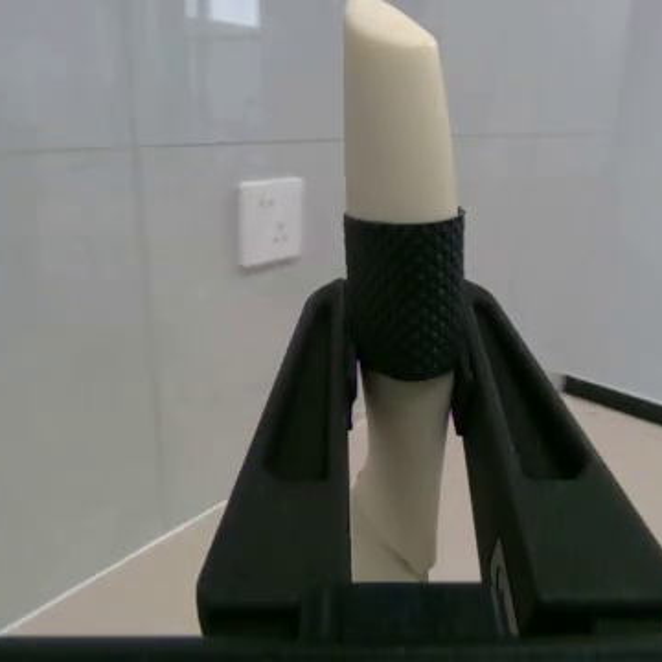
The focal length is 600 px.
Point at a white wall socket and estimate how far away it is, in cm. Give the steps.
Position in the image: (269, 219)
Endpoints: (271, 179), (271, 263)
Apparent size = 263 - 179 = 84 px
Physical size ~ 8.4 cm
Depth = focal length * physical size / apparent size = 600 * 8.4 / 84 = 60.0 cm
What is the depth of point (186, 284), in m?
0.556
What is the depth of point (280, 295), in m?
0.658
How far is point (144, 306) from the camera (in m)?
0.529
